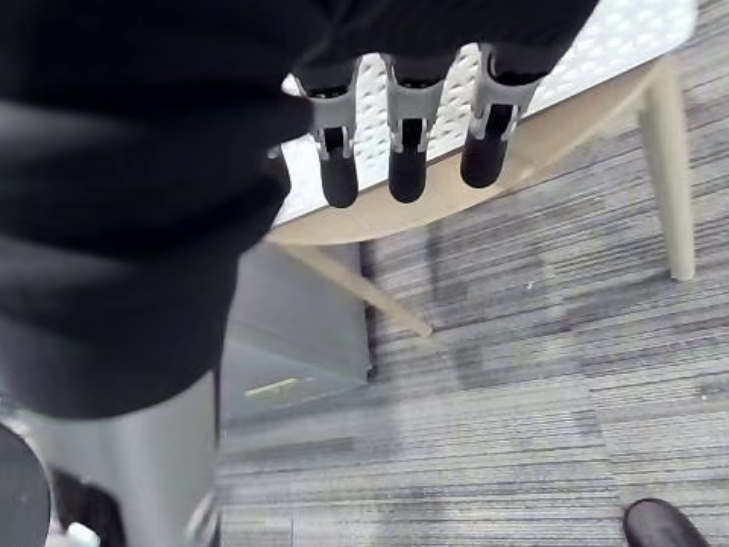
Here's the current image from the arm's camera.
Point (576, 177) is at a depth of 82 centimetres.
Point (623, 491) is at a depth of 67 centimetres.
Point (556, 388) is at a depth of 74 centimetres.
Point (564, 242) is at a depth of 80 centimetres.
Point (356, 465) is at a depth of 85 centimetres.
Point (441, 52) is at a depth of 8 centimetres.
